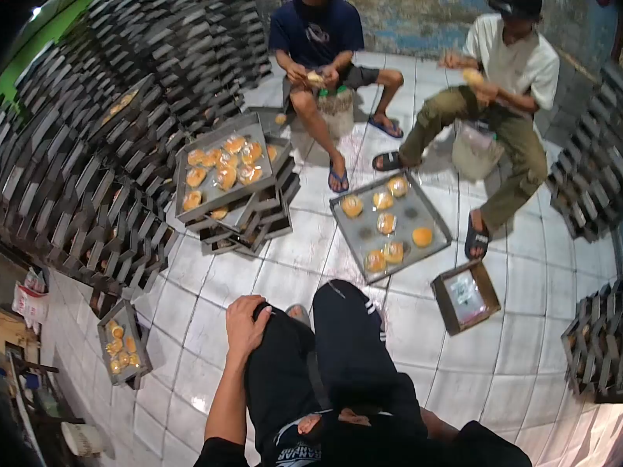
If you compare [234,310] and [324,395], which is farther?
[234,310]

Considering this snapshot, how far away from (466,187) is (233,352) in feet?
4.360

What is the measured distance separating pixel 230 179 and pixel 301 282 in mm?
549

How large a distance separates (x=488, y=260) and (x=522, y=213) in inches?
20.91

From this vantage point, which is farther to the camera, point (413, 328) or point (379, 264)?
point (379, 264)

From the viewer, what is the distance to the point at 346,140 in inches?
54.34

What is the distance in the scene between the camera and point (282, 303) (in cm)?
104.6

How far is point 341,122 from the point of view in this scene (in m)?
1.272

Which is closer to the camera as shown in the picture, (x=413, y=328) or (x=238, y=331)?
(x=238, y=331)

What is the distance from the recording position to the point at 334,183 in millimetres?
1229

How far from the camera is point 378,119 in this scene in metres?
1.293

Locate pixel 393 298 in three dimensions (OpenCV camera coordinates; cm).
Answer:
(34.4, 27.4, 94.3)

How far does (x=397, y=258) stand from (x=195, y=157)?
1.061 meters

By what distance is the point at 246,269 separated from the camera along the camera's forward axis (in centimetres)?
116.4

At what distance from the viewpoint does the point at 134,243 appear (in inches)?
39.08

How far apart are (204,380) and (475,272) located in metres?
1.387

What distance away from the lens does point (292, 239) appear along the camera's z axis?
1172 mm

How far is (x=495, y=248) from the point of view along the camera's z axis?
3.007 ft

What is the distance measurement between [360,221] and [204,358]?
104.6cm

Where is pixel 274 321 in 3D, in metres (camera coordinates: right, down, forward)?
(-0.103, 0.239, 0.620)

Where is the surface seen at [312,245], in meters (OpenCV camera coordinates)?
(0.004, 0.057, 1.134)

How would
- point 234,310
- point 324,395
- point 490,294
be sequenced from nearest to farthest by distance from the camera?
point 324,395 → point 234,310 → point 490,294

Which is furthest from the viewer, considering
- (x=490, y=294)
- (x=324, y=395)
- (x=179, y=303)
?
(x=179, y=303)
